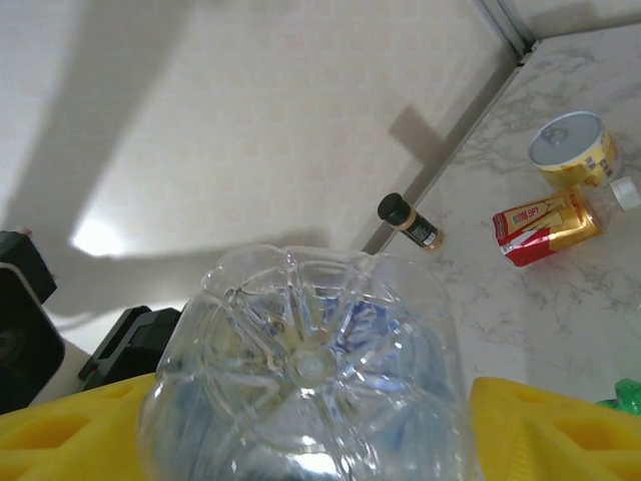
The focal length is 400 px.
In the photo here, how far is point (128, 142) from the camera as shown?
0.534 meters

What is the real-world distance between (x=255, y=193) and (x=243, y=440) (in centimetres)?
57.7

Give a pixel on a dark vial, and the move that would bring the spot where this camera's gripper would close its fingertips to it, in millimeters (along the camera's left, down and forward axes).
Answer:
(410, 223), offset (-122, -63, 446)

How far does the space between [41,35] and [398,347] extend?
1.915ft

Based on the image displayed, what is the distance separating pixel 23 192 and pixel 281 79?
1.254 feet

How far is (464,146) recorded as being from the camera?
65.2cm

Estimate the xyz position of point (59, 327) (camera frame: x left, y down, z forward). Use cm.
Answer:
(38.6, 12.3, 57.8)

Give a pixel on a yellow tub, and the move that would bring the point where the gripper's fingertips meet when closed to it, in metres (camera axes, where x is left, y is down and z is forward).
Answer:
(573, 149), offset (-0.266, -0.135, 0.319)

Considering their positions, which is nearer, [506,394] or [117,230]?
[506,394]

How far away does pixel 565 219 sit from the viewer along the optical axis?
389mm

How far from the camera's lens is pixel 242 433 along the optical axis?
7.0 centimetres

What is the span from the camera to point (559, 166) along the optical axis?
0.418 metres

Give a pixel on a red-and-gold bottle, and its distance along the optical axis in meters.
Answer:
[546,223], 0.399 meters

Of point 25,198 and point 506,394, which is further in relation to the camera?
point 25,198

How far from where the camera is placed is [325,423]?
6.3 cm

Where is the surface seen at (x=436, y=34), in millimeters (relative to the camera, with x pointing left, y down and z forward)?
(-195, -352, 658)

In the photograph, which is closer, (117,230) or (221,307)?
(221,307)

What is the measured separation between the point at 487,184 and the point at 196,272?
0.463 metres

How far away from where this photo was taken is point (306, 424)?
0.068m

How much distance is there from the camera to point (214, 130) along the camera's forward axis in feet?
1.882

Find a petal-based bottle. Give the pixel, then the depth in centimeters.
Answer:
(301, 381), 7.0 centimeters
